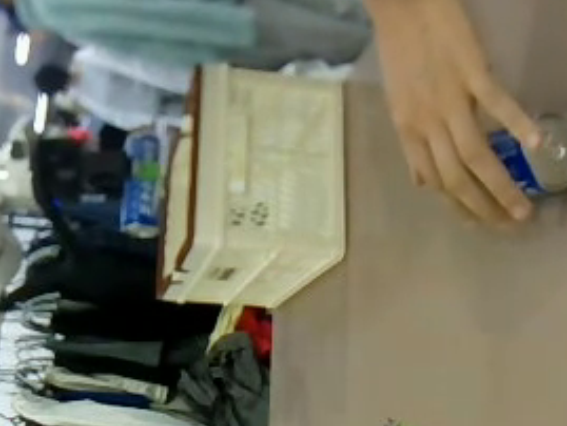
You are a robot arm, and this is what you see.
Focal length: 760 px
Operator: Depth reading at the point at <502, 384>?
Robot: Around 57.5 cm.
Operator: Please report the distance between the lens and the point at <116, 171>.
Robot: Around 110.2 cm.
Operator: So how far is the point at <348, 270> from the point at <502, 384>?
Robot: Around 40.9 cm.
